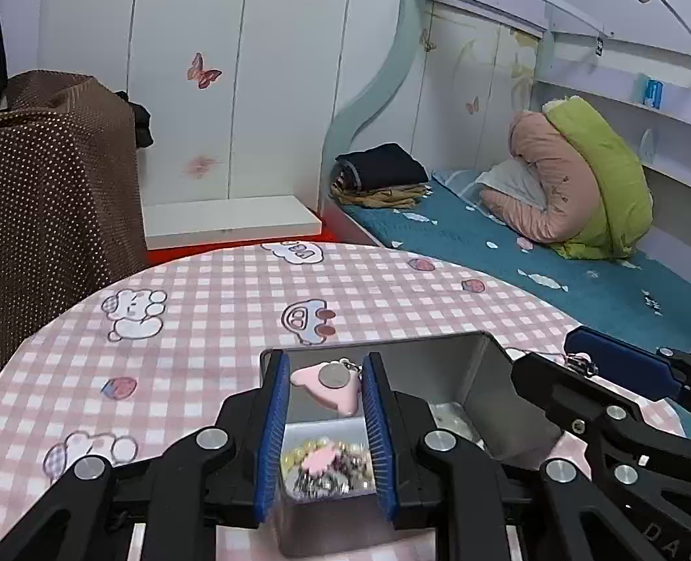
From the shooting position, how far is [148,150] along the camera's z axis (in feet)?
4.206

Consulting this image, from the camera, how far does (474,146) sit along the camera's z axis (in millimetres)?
1845

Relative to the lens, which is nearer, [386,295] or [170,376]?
[170,376]

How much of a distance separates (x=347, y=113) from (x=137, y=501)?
161.2 centimetres

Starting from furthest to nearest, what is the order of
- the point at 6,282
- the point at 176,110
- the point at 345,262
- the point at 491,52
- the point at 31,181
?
1. the point at 491,52
2. the point at 176,110
3. the point at 6,282
4. the point at 31,181
5. the point at 345,262

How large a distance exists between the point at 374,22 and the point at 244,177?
2.688 ft

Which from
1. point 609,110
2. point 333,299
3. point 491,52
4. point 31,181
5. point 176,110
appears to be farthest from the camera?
point 491,52

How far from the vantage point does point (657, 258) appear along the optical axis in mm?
1391

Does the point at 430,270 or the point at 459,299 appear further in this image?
the point at 430,270

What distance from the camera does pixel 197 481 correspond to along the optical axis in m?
0.064

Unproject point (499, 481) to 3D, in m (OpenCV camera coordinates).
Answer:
(0.031, 0.040, 0.069)

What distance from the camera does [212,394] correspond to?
0.264 m

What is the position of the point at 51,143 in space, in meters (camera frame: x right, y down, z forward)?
(-0.506, -0.233, 0.531)

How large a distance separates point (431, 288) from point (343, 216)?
3.568 feet

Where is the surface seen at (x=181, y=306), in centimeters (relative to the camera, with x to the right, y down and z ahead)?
(-14.9, 2.4, 34.8)

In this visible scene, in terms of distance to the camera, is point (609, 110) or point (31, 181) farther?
point (609, 110)

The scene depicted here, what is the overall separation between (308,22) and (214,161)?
2.105 feet

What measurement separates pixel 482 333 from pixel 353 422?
10.2 cm

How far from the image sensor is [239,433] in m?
0.083

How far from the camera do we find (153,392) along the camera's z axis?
0.253 metres

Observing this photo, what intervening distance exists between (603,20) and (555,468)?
2.158 meters

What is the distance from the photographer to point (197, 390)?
0.264 metres

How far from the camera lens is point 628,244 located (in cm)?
126.8
